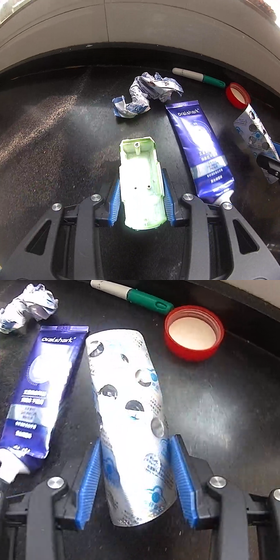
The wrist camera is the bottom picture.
Operator: Tell me the width of the curled silver blister pack seen at (132, 412) in the real world. Tell me briefly.
Robot: 0.037m wide.
Operator: What is the true 3D distance from the red lid seen at (194, 332) to the green-capped pen seen at (132, 296)? Tell me briefly.
Robot: Somewhere around 0.072m.
Operator: What depth does the camera see the red lid seen at (194, 332) at? Answer in a sentence.
Robot: I'd estimate 0.173m.
Operator: Compare the depth of the green-capped pen seen at (132, 296) and the blue toothpaste tube seen at (42, 392); which is closer to the camera? Answer in a sentence.
Robot: The blue toothpaste tube is nearer the lens.
Operator: How far is the crumpled paper wrapper seen at (28, 308) from where the picture was taken? Tell me briefly.
Robot: 0.185m from the camera.
